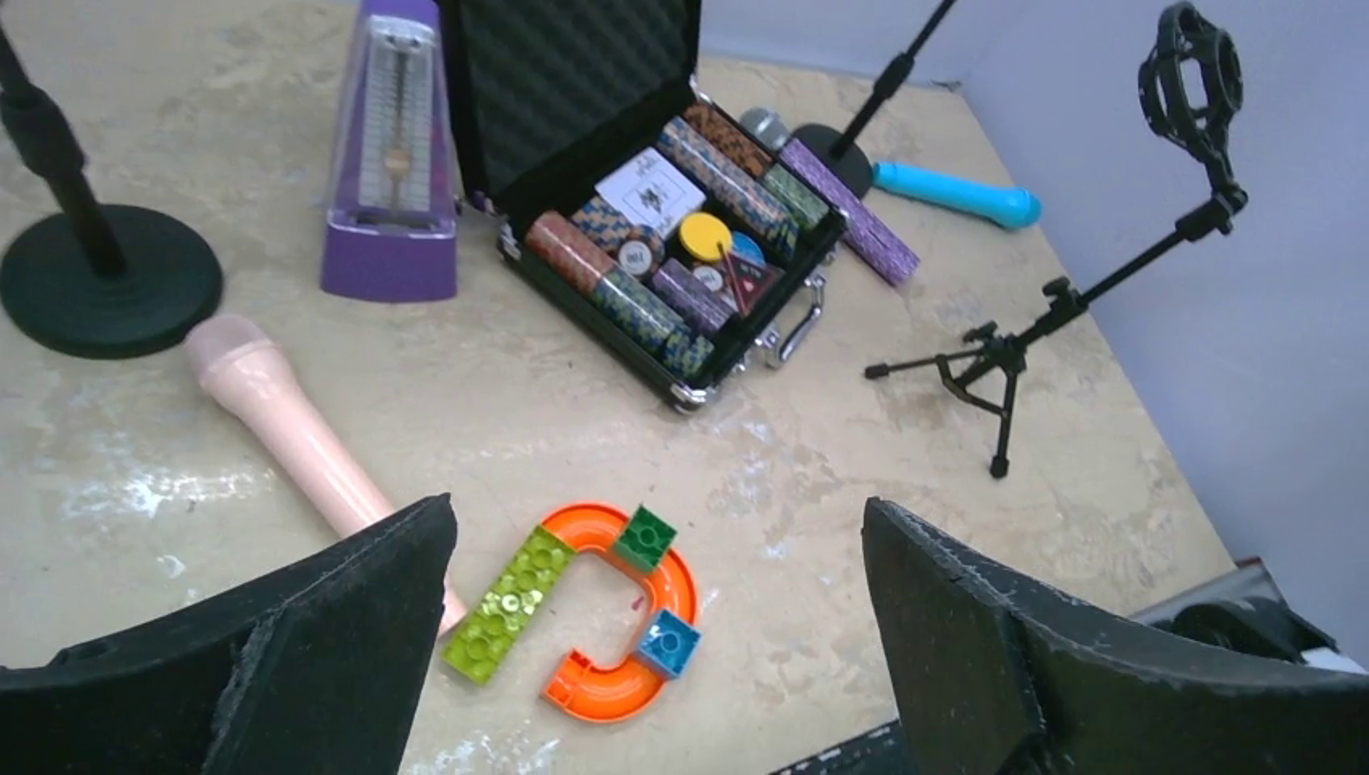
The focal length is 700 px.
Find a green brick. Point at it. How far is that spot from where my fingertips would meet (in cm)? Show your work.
Where the fingertips would meet: at (657, 507), depth ≈ 14.8 cm
Green brick: at (477, 649), depth ≈ 40.6 cm
Ahead = object depth - fingertip depth = 40.6 - 14.8 = 25.8 cm
Right of the fingertips ≈ -12.0 cm
Down from the fingertips ≈ 12.6 cm
Distance = sqrt(ahead^2 + right^2 + down^2) = sqrt(25.8^2 + (-12.0)^2 + 12.6^2) = 31.1 cm
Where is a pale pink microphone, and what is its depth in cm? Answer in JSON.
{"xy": [239, 362], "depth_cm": 40.3}
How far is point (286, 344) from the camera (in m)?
0.462
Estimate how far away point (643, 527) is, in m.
0.460
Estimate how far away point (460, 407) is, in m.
0.490
